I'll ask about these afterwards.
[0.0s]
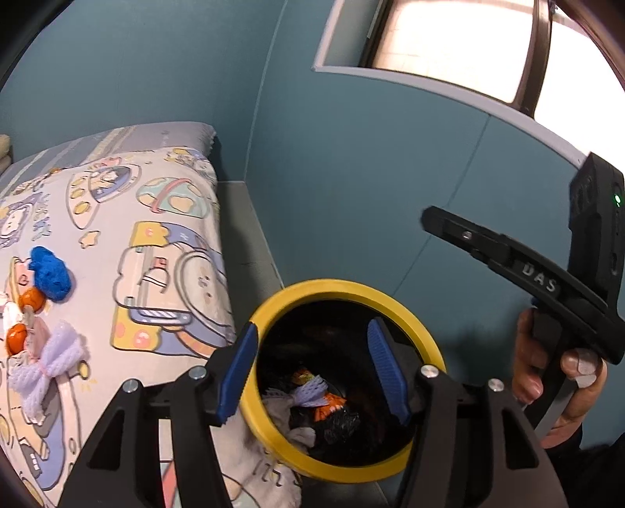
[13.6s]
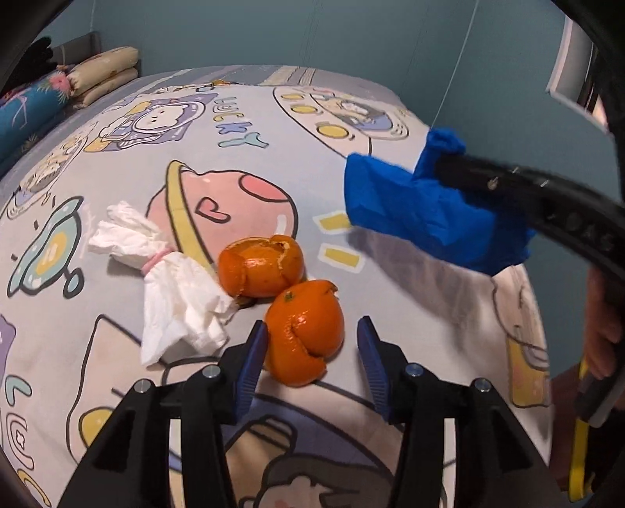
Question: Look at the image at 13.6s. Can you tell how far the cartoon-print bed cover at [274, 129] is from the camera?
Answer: 32 cm.

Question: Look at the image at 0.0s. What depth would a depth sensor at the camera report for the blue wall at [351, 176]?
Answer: 55 cm.

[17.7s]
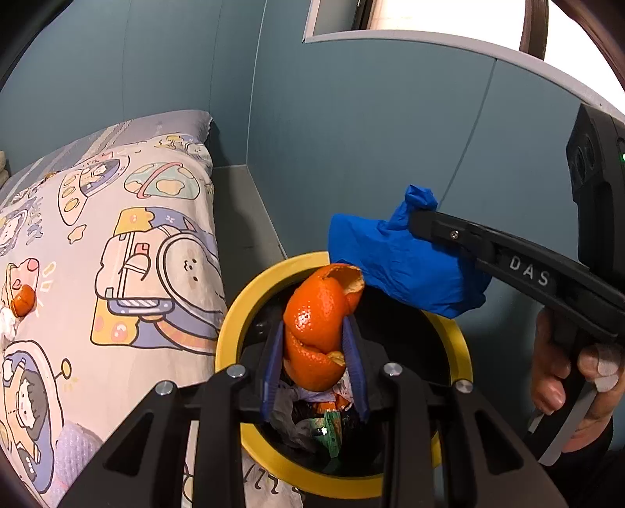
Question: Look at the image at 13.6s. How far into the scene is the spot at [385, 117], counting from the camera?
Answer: 39 cm.

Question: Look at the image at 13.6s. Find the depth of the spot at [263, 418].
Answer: 12 cm.

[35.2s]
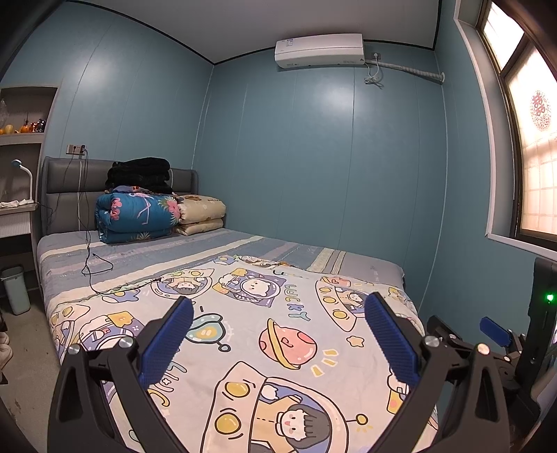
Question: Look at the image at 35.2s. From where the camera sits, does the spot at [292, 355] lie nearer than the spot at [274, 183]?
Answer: Yes.

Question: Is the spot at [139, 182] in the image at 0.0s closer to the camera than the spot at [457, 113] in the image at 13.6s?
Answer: Yes.

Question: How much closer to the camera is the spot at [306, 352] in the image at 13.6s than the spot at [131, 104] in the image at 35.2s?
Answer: 131 cm.

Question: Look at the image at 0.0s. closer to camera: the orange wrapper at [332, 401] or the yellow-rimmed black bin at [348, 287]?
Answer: The yellow-rimmed black bin.

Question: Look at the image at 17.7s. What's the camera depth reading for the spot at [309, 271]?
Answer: 28 cm.

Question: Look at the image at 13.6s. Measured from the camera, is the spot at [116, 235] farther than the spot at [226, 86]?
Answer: No.

